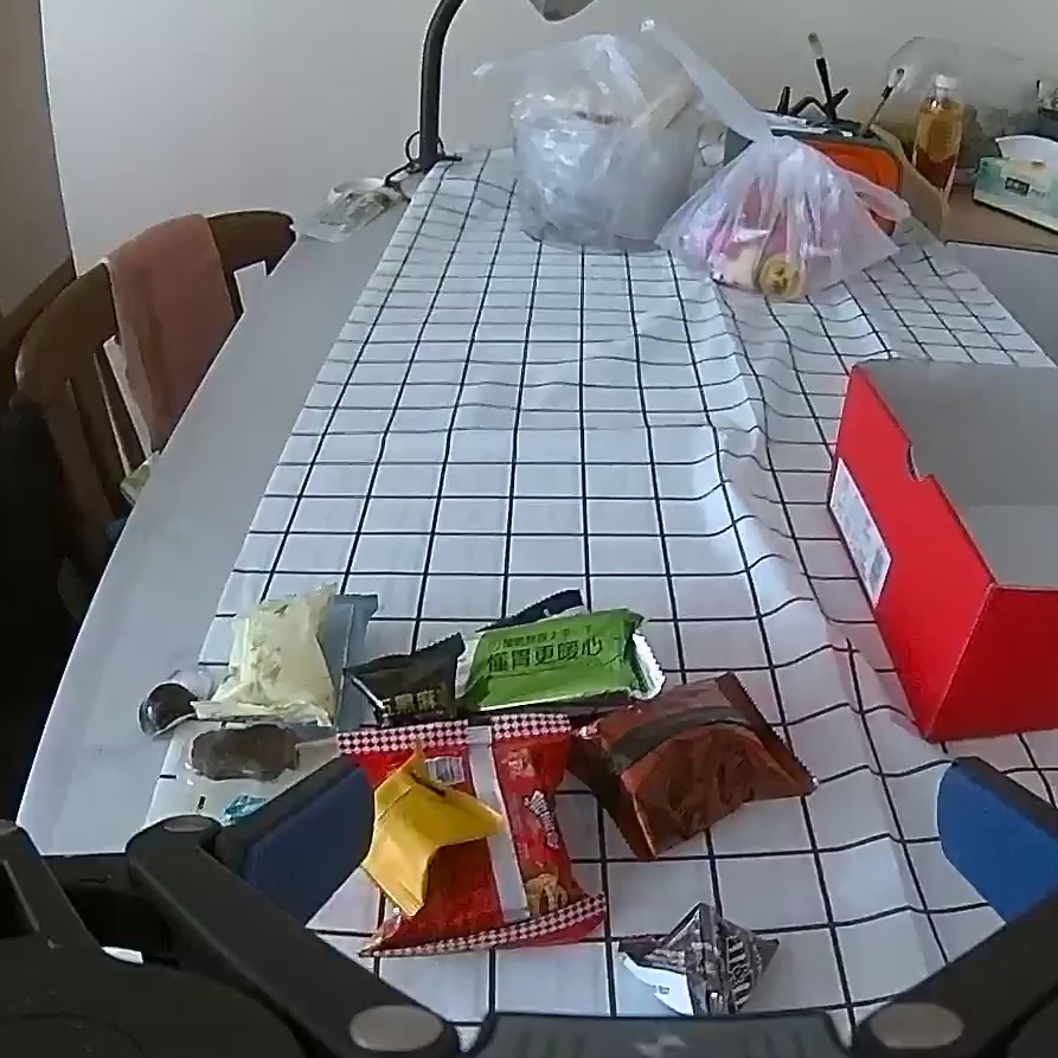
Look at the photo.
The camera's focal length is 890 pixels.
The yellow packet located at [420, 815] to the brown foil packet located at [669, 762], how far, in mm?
105 mm
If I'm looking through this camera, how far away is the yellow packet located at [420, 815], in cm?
31.4 cm
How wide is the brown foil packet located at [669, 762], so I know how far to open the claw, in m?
0.081 m
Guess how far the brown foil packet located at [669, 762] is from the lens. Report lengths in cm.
35.9 cm
